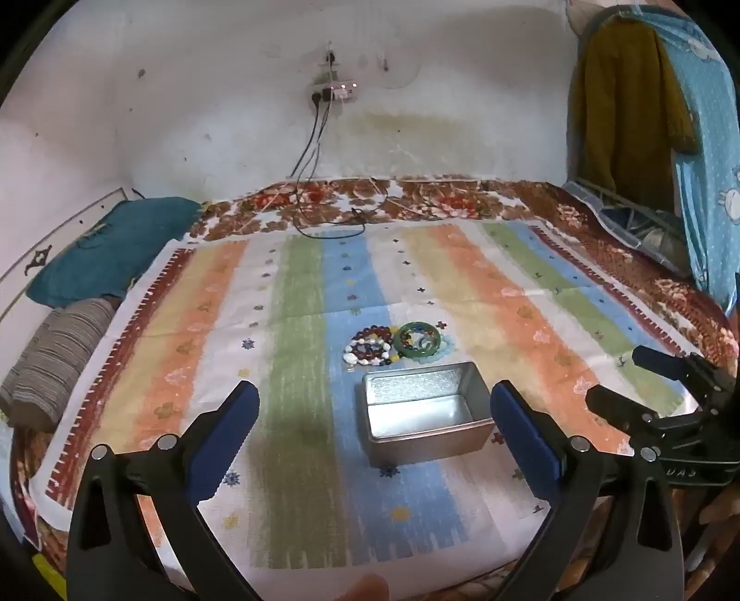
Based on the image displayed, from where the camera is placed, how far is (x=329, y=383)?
39.2 cm

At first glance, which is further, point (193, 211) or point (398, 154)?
point (398, 154)

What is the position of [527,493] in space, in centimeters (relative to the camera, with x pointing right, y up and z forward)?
(17.2, -21.3, 23.4)

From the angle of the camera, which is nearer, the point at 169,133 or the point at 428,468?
the point at 428,468

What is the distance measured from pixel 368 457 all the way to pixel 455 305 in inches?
13.37

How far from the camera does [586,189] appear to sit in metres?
1.02

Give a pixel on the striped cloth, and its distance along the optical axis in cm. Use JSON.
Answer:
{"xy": [532, 301], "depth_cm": 55.4}

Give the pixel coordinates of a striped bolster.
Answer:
(56,361)

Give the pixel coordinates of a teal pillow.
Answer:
(111, 250)

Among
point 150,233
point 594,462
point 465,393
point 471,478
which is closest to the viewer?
point 594,462

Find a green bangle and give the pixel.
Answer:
(417, 342)

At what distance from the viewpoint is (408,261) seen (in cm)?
68.2

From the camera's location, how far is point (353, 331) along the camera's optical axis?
48.3cm

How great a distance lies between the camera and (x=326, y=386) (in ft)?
1.27

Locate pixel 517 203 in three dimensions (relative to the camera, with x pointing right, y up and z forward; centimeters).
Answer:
(58.3, 41.7, 100.8)

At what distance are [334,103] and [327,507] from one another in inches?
45.50

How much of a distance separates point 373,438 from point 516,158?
1331mm

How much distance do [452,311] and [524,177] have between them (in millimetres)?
1045

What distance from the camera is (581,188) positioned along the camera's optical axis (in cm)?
104.1

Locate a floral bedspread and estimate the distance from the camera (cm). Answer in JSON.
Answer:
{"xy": [463, 194], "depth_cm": 102.1}

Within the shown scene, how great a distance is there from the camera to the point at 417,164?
106.2 centimetres

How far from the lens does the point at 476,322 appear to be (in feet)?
1.63
